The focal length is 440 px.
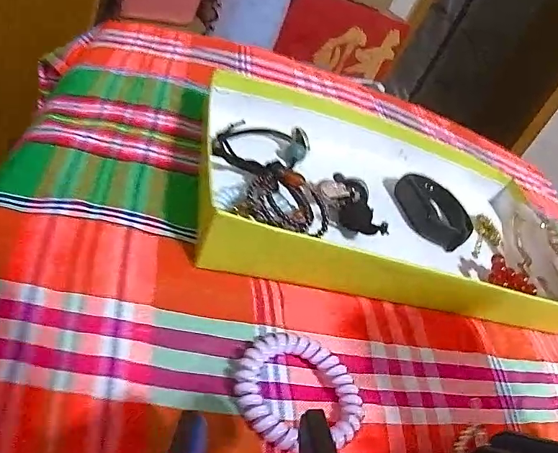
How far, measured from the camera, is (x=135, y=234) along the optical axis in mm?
195

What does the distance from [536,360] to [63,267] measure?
0.922 feet

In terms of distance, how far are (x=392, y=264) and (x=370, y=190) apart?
105 mm

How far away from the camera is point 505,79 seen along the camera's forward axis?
1.859 m

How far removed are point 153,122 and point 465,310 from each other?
22.1cm

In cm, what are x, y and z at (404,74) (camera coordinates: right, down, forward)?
(55.7, -69.8, 185.8)

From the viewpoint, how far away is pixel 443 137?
0.454 metres

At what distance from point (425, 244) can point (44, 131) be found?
0.244 meters

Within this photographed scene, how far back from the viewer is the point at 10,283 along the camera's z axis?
0.498 feet

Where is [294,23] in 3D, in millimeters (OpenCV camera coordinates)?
(44, -537, 1076)

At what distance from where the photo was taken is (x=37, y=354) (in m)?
0.137

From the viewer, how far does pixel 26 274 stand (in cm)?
15.8

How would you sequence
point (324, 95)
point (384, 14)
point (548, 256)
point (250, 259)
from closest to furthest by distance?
point (250, 259) < point (548, 256) < point (324, 95) < point (384, 14)

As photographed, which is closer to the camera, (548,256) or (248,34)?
(548,256)

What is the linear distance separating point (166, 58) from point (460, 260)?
277 mm

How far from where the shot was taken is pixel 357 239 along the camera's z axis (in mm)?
253

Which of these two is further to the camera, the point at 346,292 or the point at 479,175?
the point at 479,175

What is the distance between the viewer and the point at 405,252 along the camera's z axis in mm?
264

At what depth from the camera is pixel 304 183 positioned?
23.8 cm

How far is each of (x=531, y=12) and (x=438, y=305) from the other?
82.51 inches

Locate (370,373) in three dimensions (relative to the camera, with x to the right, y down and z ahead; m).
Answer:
(0.042, 0.065, 0.189)

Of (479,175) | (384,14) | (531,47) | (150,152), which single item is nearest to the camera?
(150,152)

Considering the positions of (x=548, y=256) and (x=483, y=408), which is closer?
(x=483, y=408)
